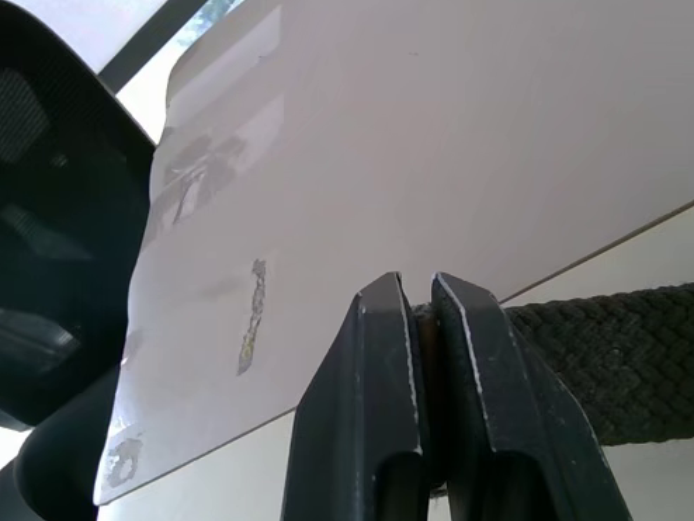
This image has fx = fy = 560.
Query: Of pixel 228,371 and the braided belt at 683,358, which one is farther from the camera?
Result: Pixel 228,371.
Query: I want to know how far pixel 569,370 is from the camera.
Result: 9.7 centimetres.
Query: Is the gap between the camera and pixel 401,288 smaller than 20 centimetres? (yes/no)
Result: Yes.
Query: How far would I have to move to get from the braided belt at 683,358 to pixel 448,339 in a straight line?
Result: 4.7 centimetres.
